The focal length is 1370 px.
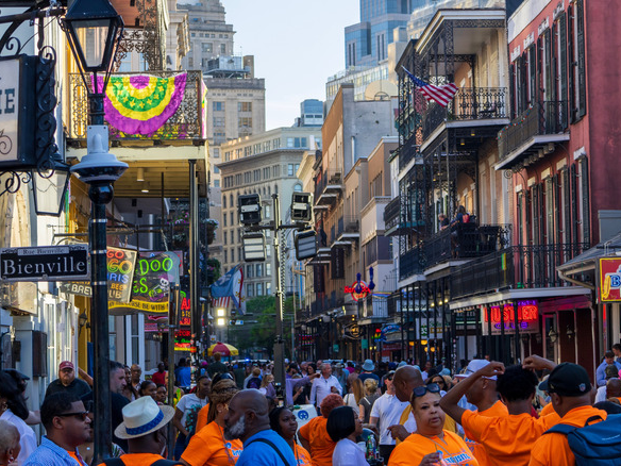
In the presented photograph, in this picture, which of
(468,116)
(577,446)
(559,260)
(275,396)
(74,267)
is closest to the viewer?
(577,446)

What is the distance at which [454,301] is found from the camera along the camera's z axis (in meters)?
35.8

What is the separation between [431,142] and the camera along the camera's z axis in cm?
3736

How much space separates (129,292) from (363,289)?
39.4m

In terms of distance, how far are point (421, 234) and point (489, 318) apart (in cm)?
1405

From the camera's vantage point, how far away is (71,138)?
20.5 metres

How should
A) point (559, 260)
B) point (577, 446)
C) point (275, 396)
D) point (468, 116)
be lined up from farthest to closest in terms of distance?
1. point (468, 116)
2. point (559, 260)
3. point (275, 396)
4. point (577, 446)

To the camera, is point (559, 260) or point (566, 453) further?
point (559, 260)

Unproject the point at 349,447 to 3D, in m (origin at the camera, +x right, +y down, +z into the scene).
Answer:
(0.26, 1.43, 9.16)

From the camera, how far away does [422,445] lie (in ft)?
22.3

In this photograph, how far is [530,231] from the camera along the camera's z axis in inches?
1345

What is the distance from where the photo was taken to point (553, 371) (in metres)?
6.55

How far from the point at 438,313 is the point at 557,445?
42.8m

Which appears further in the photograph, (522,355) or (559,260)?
(522,355)

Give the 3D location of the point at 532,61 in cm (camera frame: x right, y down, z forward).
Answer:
(532, -412, 3282)

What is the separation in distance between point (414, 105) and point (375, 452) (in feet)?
101

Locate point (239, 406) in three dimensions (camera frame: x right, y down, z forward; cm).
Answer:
(-36, 88, 697)

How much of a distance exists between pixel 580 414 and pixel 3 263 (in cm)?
821

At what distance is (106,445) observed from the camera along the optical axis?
8.86 metres

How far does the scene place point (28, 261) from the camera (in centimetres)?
1320

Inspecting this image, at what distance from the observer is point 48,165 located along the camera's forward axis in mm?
9182

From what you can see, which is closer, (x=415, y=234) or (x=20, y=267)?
(x=20, y=267)

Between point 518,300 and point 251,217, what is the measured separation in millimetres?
8935
